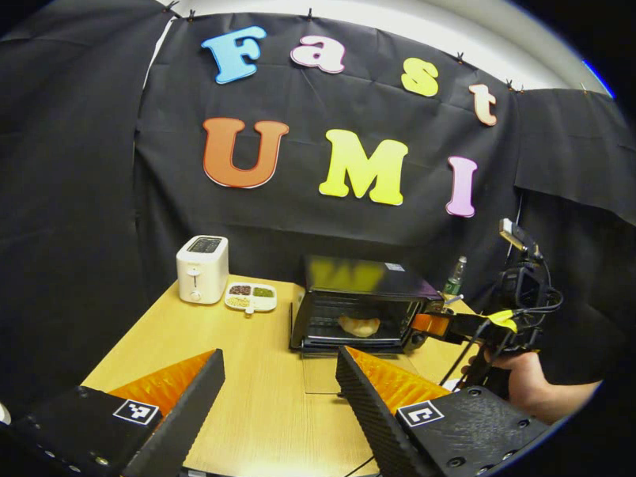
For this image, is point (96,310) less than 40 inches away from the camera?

Yes.

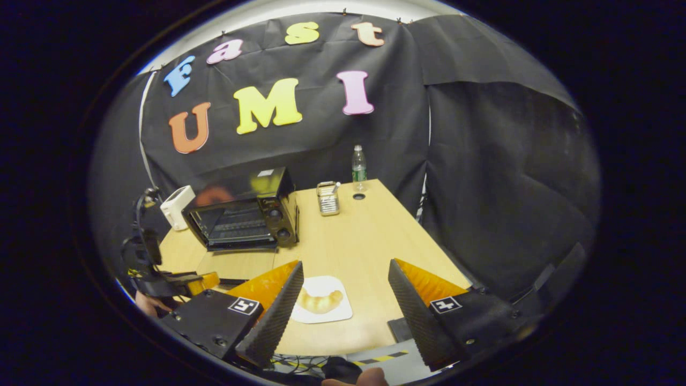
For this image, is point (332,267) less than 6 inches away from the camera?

No.

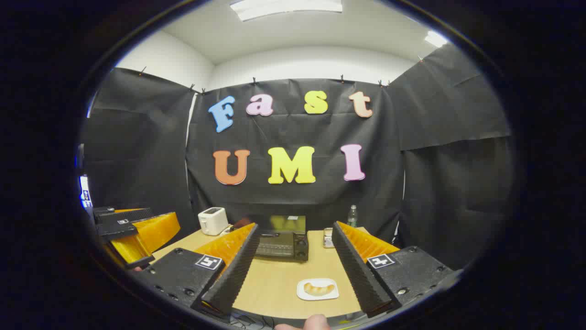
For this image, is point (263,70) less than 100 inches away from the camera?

Yes.

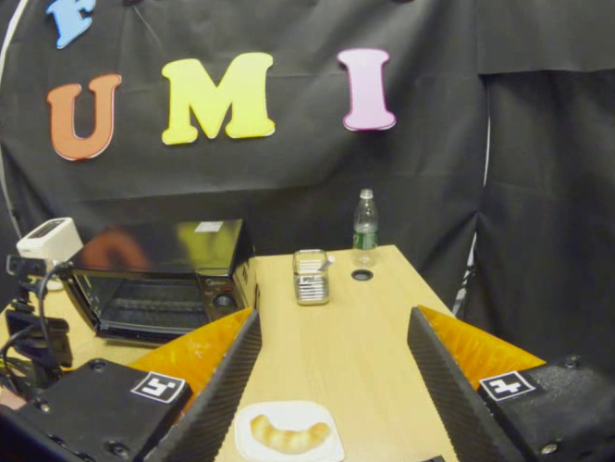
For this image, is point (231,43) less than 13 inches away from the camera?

No.

